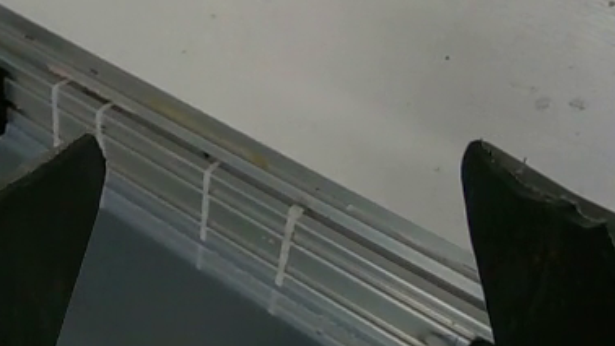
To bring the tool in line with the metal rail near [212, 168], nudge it left.
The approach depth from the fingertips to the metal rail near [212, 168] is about 0.145 meters.
